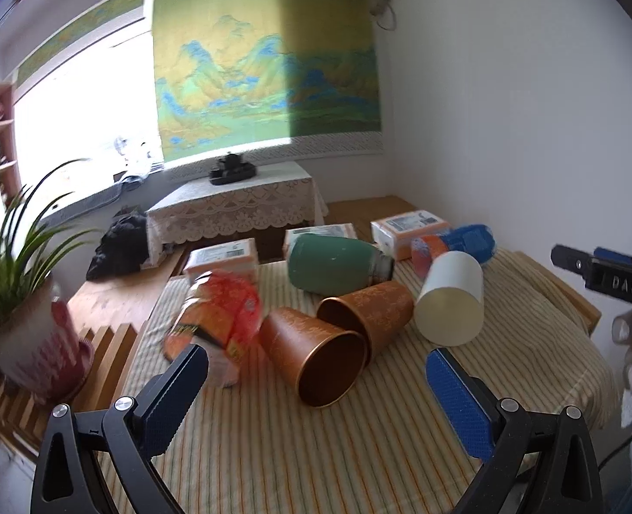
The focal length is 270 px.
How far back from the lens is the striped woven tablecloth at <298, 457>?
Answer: 0.6 feet
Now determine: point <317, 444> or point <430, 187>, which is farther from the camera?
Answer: point <430, 187>
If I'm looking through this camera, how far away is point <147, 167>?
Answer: 5.3 feet
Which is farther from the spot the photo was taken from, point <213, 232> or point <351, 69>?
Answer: point <351, 69>
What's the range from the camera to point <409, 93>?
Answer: 4.0 feet
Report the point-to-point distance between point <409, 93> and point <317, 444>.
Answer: 5.2 feet
